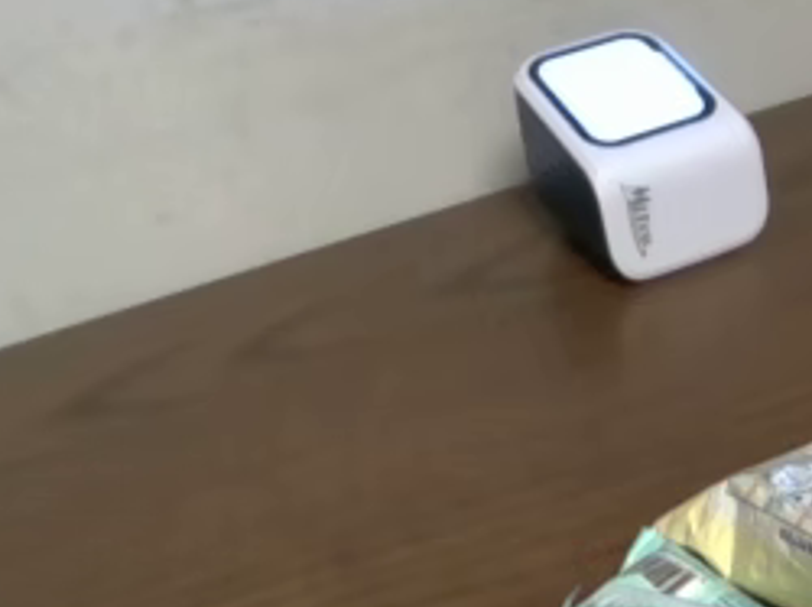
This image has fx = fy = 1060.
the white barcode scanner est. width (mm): 107
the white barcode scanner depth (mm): 477
